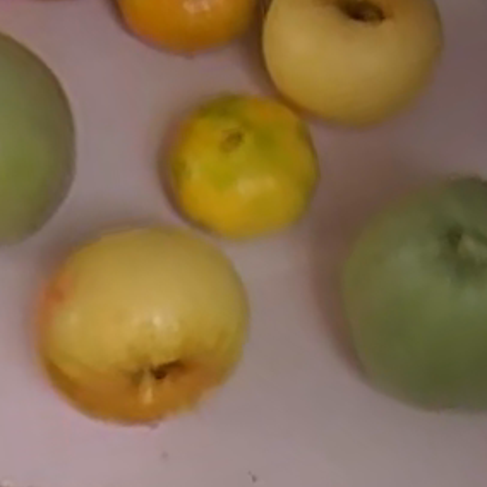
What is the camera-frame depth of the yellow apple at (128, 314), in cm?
42.6
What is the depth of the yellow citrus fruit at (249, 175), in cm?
46.7
